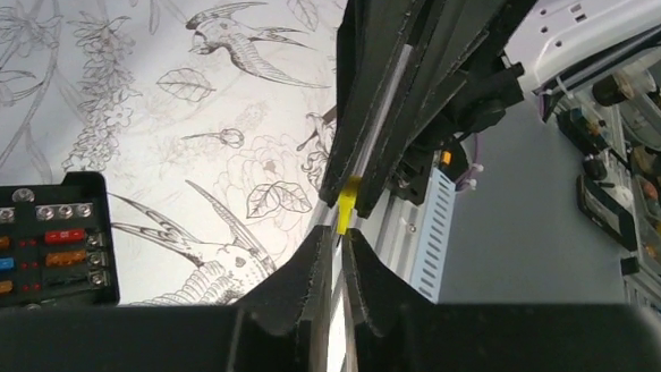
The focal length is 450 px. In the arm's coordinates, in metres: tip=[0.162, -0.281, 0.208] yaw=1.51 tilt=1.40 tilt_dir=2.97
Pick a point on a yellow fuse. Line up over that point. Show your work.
Yellow fuse: pixel (346, 200)
Going straight down, the gripper lands at: (322, 235)
Error right in the image ≈ -0.005 m (measured parallel to the ground, though from here the point appears right of the landing spot)
Error up in the image ≈ 0.003 m
Image right, in the arm's axes = (cos(yaw), sin(yaw)) = (cos(1.51), sin(1.51)) = (0.061, 0.998)
Image up, in the arm's axes = (-sin(yaw), cos(yaw)) = (-0.998, 0.061)
Move = error right × image right + error up × image up = -0.005 × (0.061, 0.998) + 0.003 × (-0.998, 0.061) = (-0.003, -0.005) m
New position = tip + move = (0.162, -0.281) + (-0.003, -0.005) = (0.159, -0.286) m
Distance to move = √((-0.003)² + (-0.005)²) = 0.006 m
Lined up to begin with (within 0.02 m)? 0.006 < 0.02, so yes
